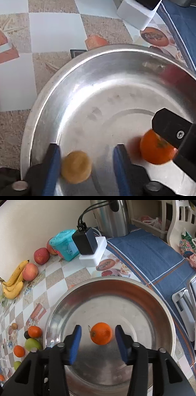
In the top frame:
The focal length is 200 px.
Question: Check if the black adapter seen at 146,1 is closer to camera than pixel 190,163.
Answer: no

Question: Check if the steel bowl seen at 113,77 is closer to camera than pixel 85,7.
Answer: yes

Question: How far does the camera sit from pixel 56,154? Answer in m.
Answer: ~0.111 m

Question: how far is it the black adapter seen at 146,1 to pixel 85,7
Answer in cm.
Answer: ~8.5 cm

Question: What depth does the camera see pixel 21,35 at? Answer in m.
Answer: ~0.196 m

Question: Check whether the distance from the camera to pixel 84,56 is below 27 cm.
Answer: yes

